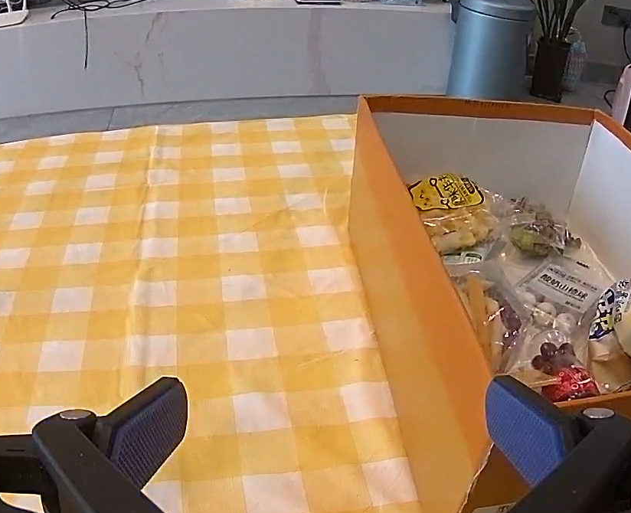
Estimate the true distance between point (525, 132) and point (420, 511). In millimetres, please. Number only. 307
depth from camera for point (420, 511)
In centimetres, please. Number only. 26.9
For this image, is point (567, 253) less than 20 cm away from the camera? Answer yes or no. No
